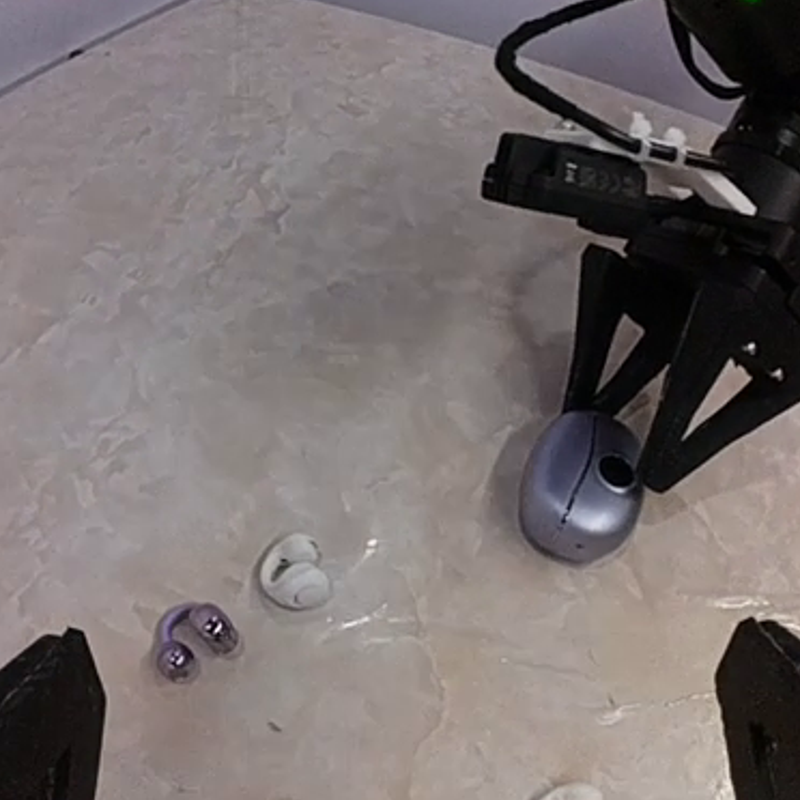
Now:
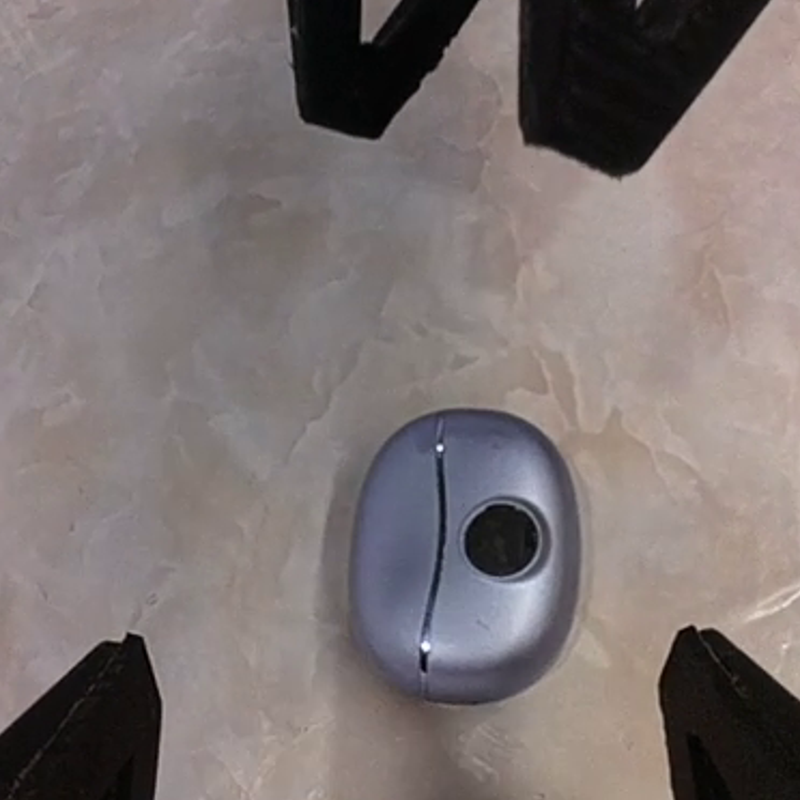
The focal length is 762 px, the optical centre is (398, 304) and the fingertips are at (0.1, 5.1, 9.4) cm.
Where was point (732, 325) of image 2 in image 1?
[745, 469]
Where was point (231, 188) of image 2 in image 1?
[481, 287]
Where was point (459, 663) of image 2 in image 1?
[580, 525]
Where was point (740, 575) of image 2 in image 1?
[719, 582]
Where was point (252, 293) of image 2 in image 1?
[485, 348]
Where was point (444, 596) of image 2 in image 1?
[584, 486]
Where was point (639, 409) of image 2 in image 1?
[688, 488]
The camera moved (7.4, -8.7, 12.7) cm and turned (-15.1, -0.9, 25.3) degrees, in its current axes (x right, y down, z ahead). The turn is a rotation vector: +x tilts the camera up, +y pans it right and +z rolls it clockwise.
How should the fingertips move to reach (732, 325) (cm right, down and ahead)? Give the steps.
Match in image 1: (745, 469)
Lens distortion: large, but it has little effect on this depth
Without the rotation = (745, 469) rotated by (15.1, 0.9, -25.3) degrees = (755, 105)
Shift in y = 105 − 325 = -220 px
Pixels from centre = 105 − 304 = -199 px
Depth = (focal length × move down − pixels from centre × move ahead) ÷ shift = (762 × (-8.7) − (-199) × 12.7) ÷ (-220) = (-6629.4 − (-2527.3)) ÷ (-220) = -4102.1 ÷ (-220) = 18.6 cm
Right of the camera ≈ 8.7 cm
Down from the camera ≈ 0.6 cm
Offset = (right, down, depth) − fingertips = (8.7, 0.6, 18.6) − (0.1, 5.1, 9.4) = (8.6, -4.5, 9.2) cm
Between the fingers? no
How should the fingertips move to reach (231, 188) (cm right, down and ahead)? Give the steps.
Match in image 1: (481, 287)
Lens distortion: small
Without the rotation = (481, 287) rotated by (15.1, 0.9, -25.3) degrees = (436, 47)
Shift in x = 436 − 231 = 205 px
Pixels from centre = 436 − 398 = 38 px
Depth = (focal length × move right − pixels from centre × move ahead) ÷ shift = (762 × 7.4 − 38 × 12.7) ÷ 205 = (5638.8 − 482.6) ÷ 205 = 5156.2 ÷ 205 = 25.2 cm
Right of the camera ≈ -5.7 cm
Down from the camera ≈ -3.9 cm
Offset = (right, down, depth) − fingertips = (-5.7, -3.9, 25.2) − (0.1, 5.1, 9.4) = (-5.8, -9.0, 15.8) cm
Between the fingers? no
